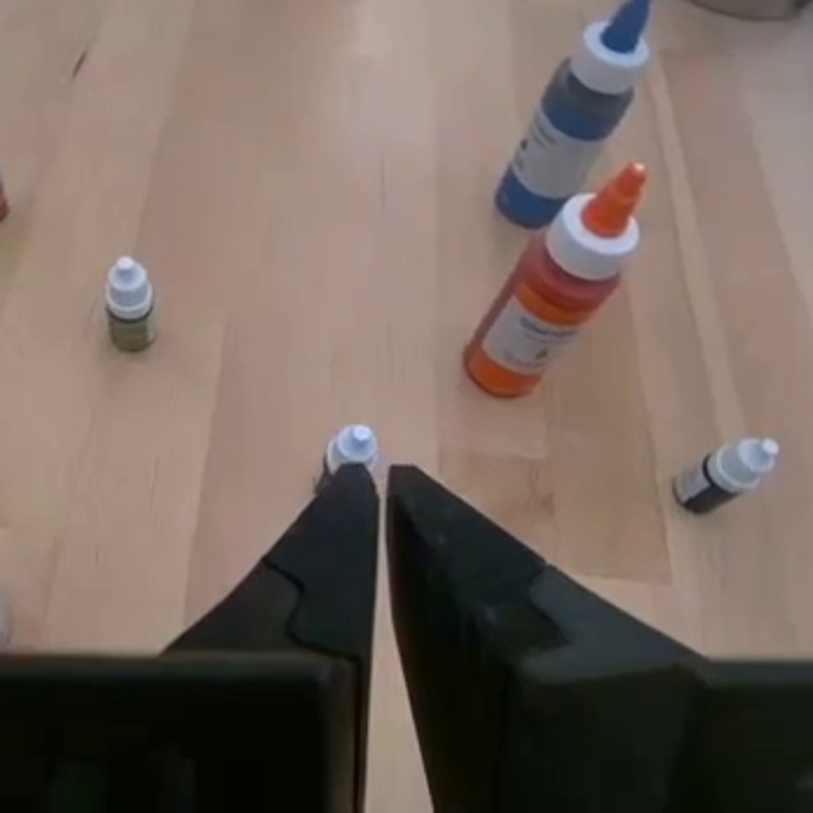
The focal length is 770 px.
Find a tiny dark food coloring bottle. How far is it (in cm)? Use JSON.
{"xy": [736, 465], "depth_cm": 28.6}
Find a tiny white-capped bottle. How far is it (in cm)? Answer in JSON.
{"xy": [127, 284], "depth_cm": 28.7}
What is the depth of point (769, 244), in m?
0.395
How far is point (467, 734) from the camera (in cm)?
7.3
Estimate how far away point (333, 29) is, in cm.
43.9
